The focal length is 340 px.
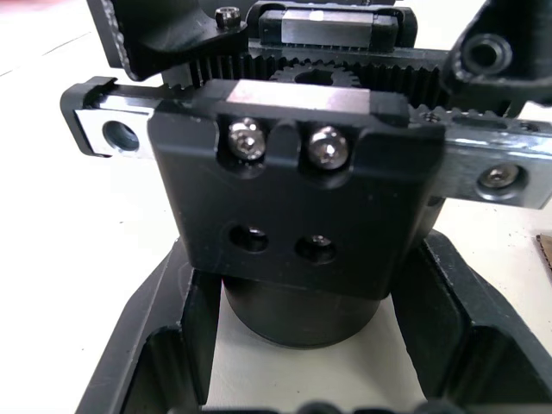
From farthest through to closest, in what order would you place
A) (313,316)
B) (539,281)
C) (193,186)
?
(539,281)
(313,316)
(193,186)

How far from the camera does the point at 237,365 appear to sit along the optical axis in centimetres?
8.6

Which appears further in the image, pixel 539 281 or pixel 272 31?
pixel 539 281

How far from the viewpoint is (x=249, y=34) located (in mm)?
74

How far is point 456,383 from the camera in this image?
0.207 feet

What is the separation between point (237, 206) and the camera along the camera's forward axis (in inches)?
2.17

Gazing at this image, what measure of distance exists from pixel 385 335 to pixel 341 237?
0.05 metres

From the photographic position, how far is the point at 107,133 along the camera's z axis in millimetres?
63

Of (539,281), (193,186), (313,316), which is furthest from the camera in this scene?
(539,281)

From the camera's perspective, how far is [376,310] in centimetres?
8.9

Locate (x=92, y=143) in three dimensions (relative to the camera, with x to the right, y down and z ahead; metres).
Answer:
(-0.036, -0.012, 0.066)

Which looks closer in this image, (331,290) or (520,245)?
(331,290)

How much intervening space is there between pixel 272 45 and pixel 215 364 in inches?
3.04

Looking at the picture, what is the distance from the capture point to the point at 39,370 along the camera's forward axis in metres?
0.08

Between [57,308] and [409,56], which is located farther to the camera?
[57,308]

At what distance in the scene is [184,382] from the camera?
64 mm

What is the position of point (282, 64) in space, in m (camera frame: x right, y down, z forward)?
(0.001, -0.028, 0.068)

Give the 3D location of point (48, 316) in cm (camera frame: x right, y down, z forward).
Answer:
(-6.4, 3.2, 9.5)

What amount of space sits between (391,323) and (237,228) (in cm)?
5.8

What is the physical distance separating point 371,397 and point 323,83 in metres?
0.07

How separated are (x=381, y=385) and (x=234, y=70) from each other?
0.264ft

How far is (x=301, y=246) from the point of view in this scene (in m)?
0.06
